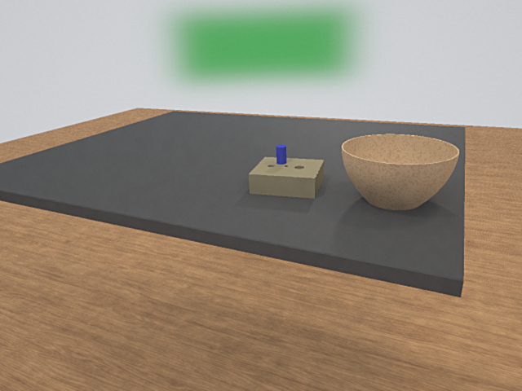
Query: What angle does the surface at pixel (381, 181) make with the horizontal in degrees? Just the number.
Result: 72
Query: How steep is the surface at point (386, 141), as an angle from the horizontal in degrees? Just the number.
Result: 82
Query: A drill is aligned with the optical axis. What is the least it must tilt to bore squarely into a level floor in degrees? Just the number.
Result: 68
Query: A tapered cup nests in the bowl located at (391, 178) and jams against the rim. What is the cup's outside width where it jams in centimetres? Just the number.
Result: 20.7
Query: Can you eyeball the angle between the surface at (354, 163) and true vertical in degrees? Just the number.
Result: 7
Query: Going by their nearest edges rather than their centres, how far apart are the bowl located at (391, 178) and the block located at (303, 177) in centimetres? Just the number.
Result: 6.0
